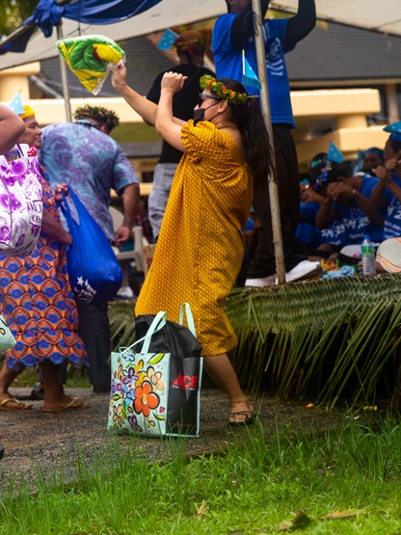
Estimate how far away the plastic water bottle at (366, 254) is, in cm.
639.5
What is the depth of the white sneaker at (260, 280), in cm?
619.9
